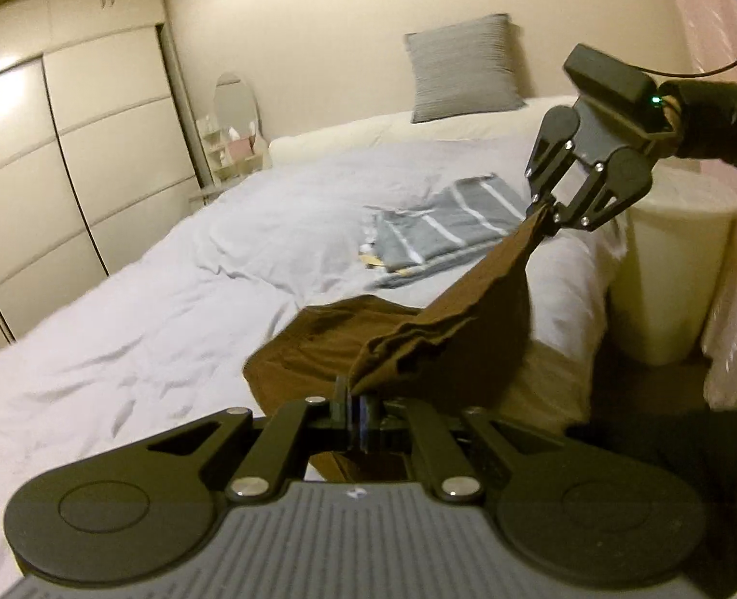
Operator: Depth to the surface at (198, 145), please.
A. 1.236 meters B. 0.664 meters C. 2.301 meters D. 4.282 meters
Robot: C
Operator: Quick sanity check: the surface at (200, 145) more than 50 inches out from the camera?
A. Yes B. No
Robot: A
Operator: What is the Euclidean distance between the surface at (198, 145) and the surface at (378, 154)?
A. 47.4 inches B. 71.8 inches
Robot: B
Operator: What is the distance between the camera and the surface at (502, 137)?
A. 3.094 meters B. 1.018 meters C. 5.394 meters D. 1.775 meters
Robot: B
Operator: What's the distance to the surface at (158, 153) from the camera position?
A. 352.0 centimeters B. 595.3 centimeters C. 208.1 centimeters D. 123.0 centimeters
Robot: C
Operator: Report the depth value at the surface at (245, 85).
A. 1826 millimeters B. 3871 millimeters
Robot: A
